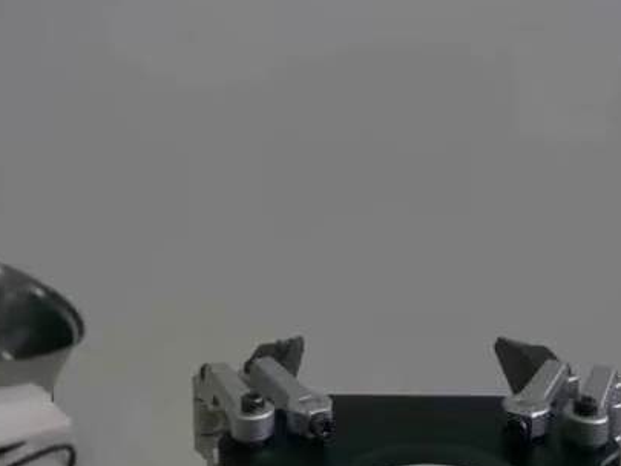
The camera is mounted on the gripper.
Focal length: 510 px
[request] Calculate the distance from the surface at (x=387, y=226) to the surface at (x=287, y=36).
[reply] Somewhere around 28.4cm.
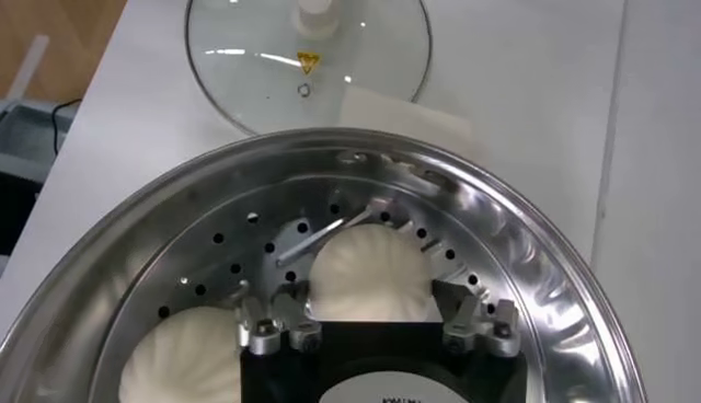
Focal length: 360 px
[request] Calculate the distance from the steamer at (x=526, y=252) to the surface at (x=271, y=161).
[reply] Somewhere around 15.1cm.
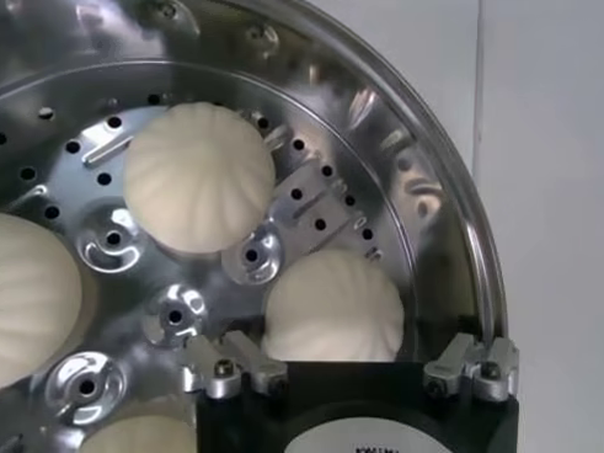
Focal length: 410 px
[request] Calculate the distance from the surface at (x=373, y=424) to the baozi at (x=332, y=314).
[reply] Somewhere around 10.0cm.
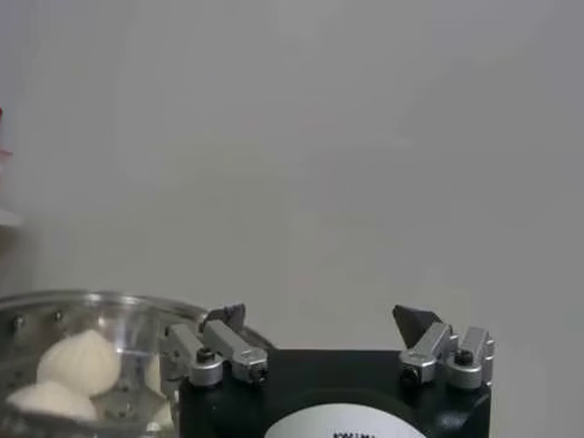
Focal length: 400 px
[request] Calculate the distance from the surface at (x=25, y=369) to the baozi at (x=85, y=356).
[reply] Somewhere around 7.0cm.
